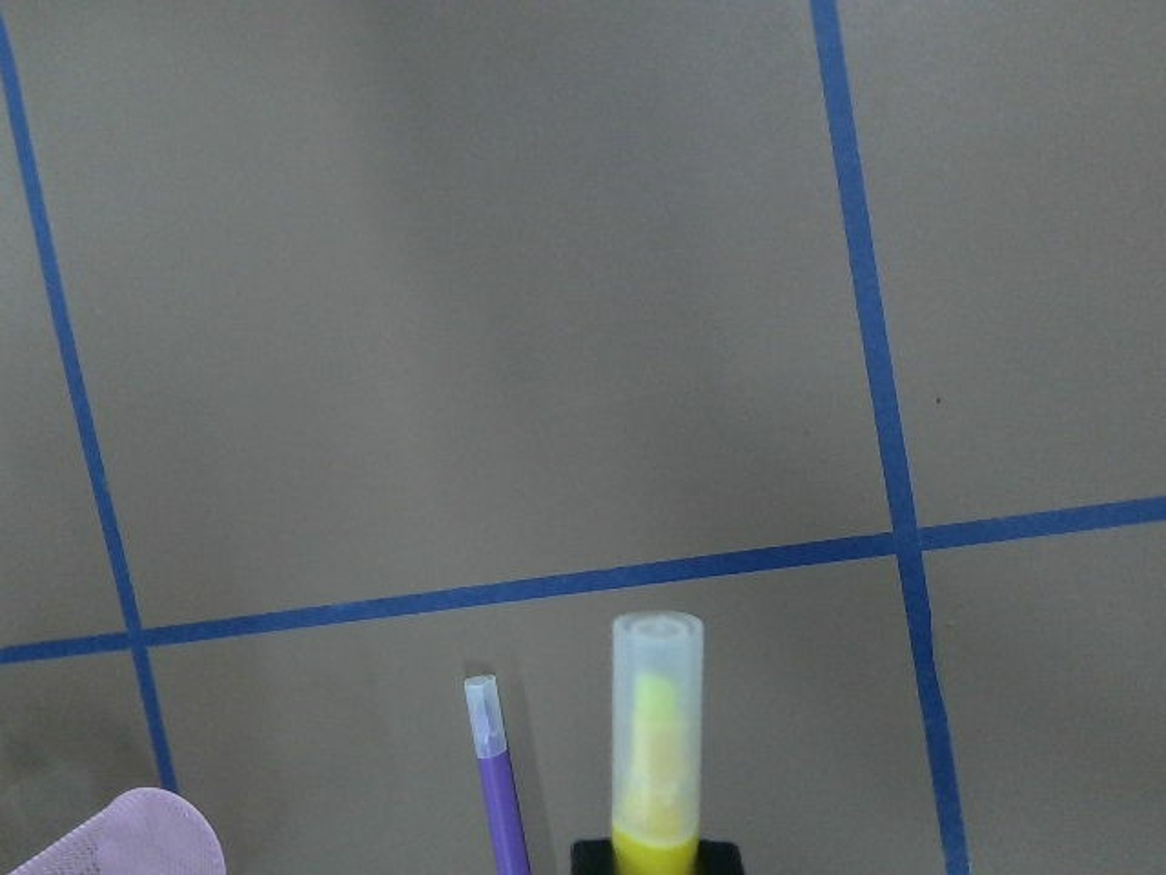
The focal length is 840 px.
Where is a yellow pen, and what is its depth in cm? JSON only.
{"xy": [658, 648], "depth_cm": 14.5}
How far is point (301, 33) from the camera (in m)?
0.395
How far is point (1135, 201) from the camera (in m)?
0.325
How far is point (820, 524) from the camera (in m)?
0.365
